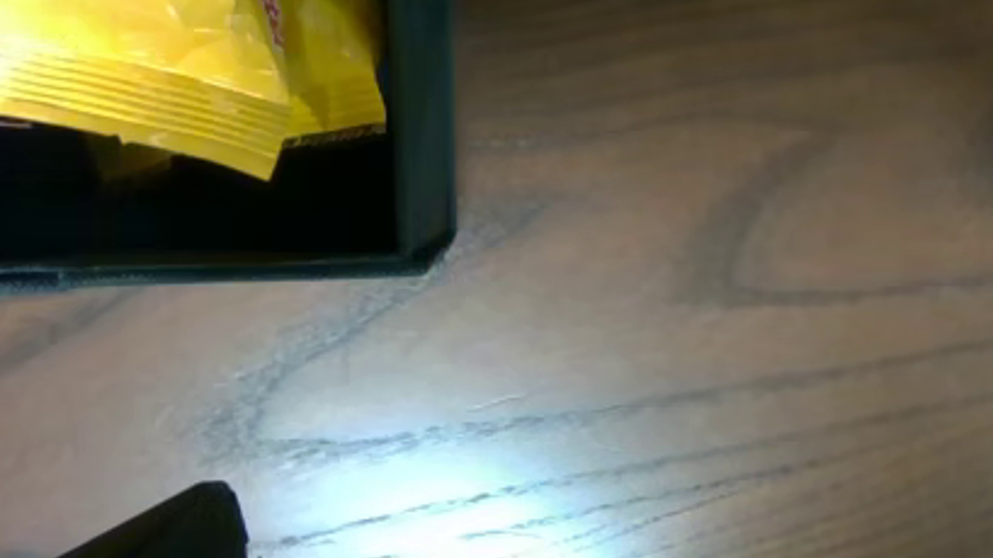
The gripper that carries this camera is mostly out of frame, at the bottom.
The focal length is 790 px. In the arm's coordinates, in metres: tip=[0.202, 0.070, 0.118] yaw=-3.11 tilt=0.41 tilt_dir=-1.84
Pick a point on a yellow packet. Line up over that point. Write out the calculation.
Yellow packet: pixel (64, 3)
Going straight down, the gripper lands at: (556, 356)
Offset right in the image ≈ -0.077 m
Offset up in the image ≈ 0.069 m
Image right, in the arm's axes = (cos(yaw), sin(yaw)) = (cos(-3.11), sin(-3.11)) = (-1.000, -0.032)
Image up, in the arm's axes = (-sin(yaw), cos(yaw)) = (0.032, -1.000)
Move = offset right · image right + offset up · image up = -0.077 · (-1.000, -0.032) + 0.069 · (0.032, -1.000) = (0.079, -0.067) m
New position = tip + move = (0.202, 0.070) + (0.079, -0.067) = (0.281, 0.003) m
Length of the move = √(0.079² + (-0.067)²) = 0.104 m
Already lined up (within 0.02 m)? 0.104 ≥ 0.02, so no
